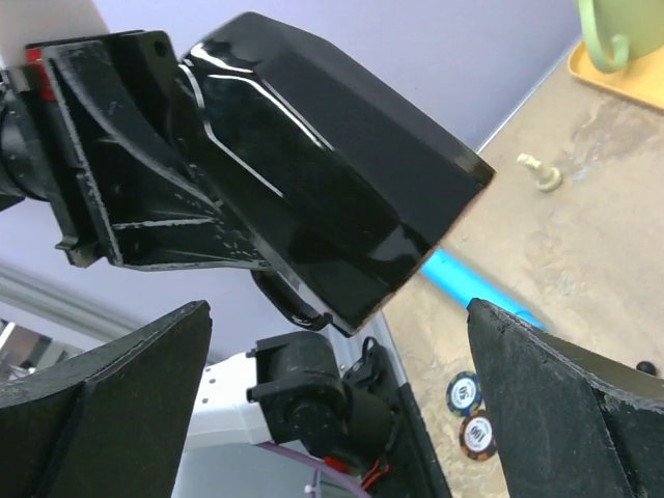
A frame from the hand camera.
In the image, does the gripper appear to the left of the light green mug at <630, 26>?
Yes.
After the gripper moves 5 in in its pointing direction, are the fingertips short of the point level with the light green mug at <630, 26>?
Yes.
